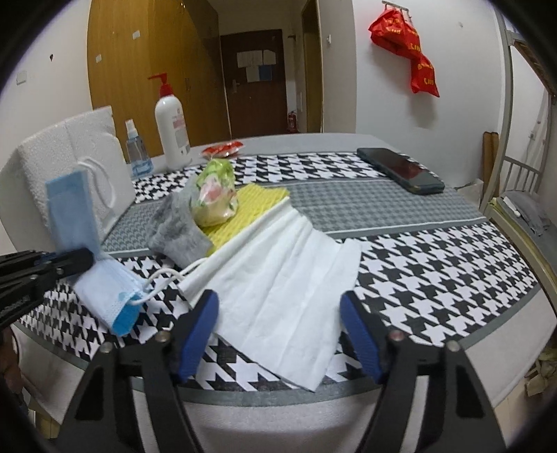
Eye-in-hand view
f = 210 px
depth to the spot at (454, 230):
17.9 centimetres
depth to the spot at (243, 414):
8.1 centimetres
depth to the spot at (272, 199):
20.8 centimetres
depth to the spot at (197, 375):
9.9 centimetres
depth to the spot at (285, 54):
263.1 centimetres
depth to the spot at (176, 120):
31.8 centimetres
